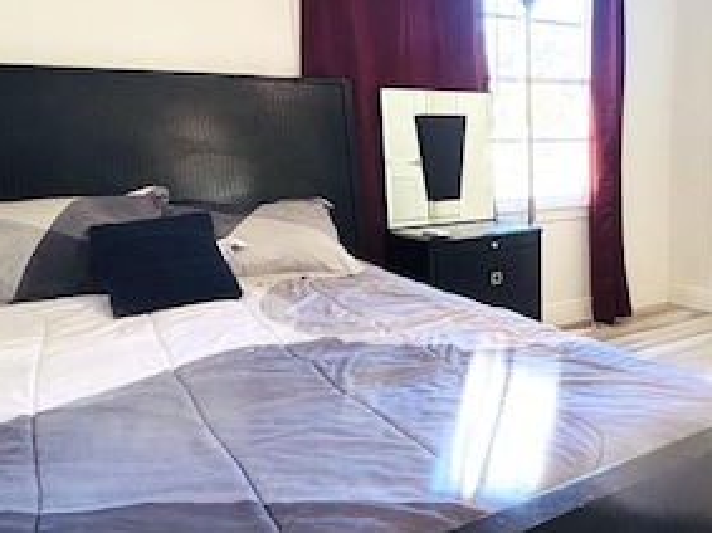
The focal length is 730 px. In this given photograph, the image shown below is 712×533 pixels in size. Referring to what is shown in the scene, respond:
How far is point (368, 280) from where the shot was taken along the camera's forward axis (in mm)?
2485

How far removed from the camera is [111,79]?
284 centimetres

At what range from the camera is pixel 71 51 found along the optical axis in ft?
9.52

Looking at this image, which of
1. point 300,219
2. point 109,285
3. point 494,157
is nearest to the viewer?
point 109,285

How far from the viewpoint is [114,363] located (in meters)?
1.70

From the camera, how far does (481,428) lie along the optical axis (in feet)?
3.81

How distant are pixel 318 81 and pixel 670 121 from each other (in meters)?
2.37

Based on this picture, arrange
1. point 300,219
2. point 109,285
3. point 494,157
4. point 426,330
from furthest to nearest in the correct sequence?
point 494,157
point 300,219
point 109,285
point 426,330

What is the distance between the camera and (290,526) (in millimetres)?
931

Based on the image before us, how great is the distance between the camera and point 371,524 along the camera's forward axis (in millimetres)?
916

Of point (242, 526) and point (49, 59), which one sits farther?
point (49, 59)

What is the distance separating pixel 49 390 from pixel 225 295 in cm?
75

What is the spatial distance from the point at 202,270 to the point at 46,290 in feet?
1.49

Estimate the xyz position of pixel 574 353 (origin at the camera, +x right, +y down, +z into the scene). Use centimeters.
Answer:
(48, 19, 153)

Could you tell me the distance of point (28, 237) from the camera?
2.40 meters

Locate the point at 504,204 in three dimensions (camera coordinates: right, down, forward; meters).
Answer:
(0.81, -0.33, 3.87)

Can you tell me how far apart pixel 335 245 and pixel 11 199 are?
1033mm

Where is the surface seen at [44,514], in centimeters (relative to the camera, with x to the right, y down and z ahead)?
(-39, 33, 103)

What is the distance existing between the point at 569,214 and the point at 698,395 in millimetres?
2921

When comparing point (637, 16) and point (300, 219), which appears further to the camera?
point (637, 16)

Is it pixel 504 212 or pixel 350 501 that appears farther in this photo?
pixel 504 212

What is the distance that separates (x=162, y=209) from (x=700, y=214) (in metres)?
3.10

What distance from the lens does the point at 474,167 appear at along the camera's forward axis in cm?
359
